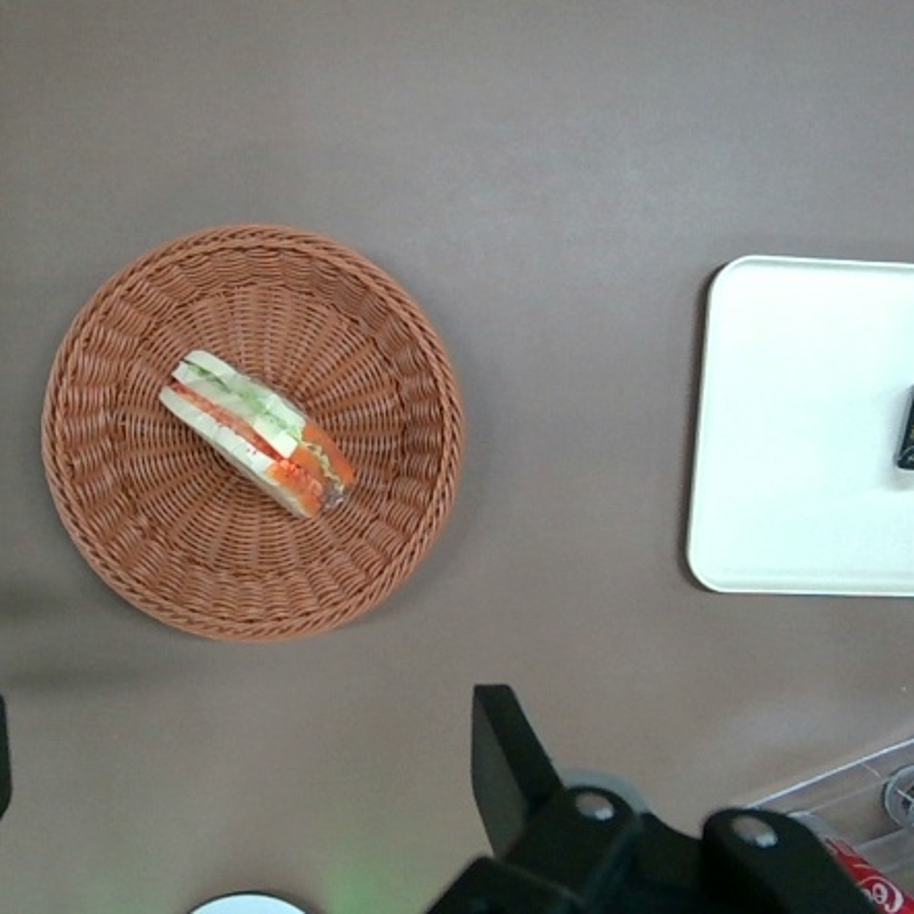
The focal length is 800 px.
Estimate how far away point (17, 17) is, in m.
0.576
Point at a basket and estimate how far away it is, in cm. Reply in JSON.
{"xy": [252, 574], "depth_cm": 60.7}
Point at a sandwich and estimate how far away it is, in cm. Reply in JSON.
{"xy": [258, 430], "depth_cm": 50.1}
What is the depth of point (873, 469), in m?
0.640
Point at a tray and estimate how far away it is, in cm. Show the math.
Pixel: (799, 442)
Edge pixels: (844, 596), (852, 264)
Apparent size = √((852 - 844)² + (596 - 264)²) = 332 px
True size ≈ 26.7 cm
Depth = focal length · true size / apparent size = 800 · 26.7 / 332 = 64.3 cm
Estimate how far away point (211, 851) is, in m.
0.646
